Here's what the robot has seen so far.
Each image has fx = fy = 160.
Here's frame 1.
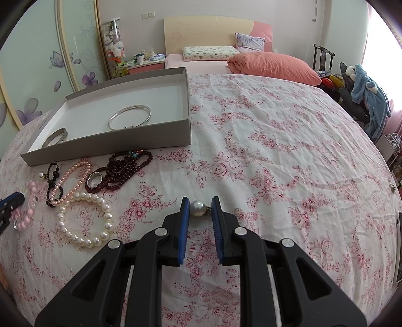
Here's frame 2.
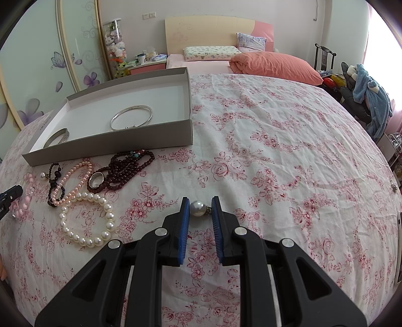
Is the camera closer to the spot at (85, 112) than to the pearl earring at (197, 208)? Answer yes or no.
No
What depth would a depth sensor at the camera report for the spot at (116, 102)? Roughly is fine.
Approximately 26 centimeters
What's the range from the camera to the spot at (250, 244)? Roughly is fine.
Approximately 6 centimeters
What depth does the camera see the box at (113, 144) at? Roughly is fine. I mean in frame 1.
Approximately 15 centimeters
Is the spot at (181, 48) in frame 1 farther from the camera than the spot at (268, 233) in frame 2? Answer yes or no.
Yes
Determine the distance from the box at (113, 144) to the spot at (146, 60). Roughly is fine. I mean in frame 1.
Approximately 193 centimeters
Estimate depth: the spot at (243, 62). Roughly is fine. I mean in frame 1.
Approximately 90 centimeters
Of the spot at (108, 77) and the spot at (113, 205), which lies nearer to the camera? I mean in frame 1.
The spot at (113, 205)
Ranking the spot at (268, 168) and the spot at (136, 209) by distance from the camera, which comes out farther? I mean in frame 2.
The spot at (268, 168)
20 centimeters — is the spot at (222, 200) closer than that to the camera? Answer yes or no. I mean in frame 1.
Yes
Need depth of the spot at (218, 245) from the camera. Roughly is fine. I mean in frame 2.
Approximately 7 centimeters
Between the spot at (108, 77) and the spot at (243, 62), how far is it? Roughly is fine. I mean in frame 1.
Approximately 188 centimeters
